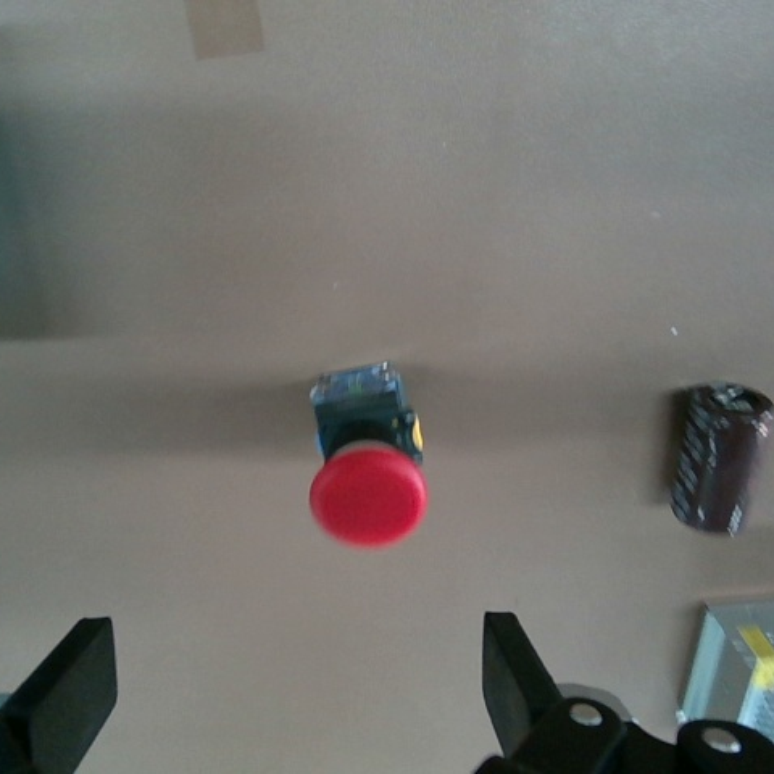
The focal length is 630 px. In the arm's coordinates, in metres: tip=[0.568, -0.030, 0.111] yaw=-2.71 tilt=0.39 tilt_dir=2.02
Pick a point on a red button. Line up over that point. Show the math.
Red button: pixel (366, 495)
Spot straight below the gripper: (309, 516)
Error right in the picture ~ 0.019 m
Error up in the picture ~ 0.009 m
Picture right, in the arm's axes = (cos(yaw), sin(yaw)) = (cos(-2.71), sin(-2.71)) = (-0.908, -0.418)
Picture up, in the arm's axes = (-sin(yaw), cos(yaw)) = (0.418, -0.908)
Move = error right * picture right + error up * picture up = 0.019 * (-0.908, -0.418) + 0.009 * (0.418, -0.908) = (-0.013, -0.016) m
Target = tip + move = (0.568, -0.030) + (-0.013, -0.016) = (0.555, -0.046) m
Length of the move = sqrt((-0.013)**2 + (-0.016)**2) = 0.021 m
Lined up to begin with (within 0.02 m)? 0.021 >= 0.02, so no
